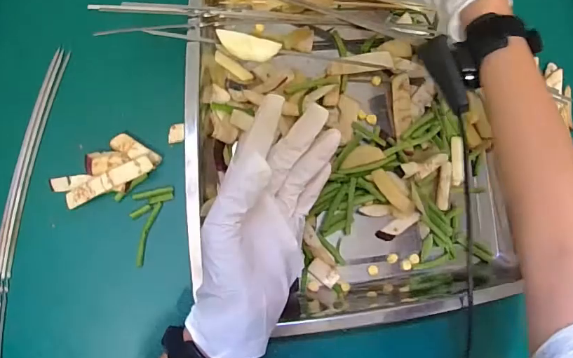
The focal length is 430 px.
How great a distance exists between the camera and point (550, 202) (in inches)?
10.03

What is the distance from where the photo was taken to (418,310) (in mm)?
359

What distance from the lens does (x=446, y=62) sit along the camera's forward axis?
13.81 inches

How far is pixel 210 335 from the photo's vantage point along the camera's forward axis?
0.952ft

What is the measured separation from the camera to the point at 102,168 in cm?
37.3

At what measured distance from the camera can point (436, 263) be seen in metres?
0.415

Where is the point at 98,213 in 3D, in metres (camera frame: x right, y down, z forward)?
(-0.176, 0.036, 0.379)

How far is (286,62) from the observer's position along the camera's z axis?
0.425 metres

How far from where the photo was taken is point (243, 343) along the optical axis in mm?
288

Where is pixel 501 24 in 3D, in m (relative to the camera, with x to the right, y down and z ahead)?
(0.173, -0.122, 0.301)

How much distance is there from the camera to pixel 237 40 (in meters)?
0.376
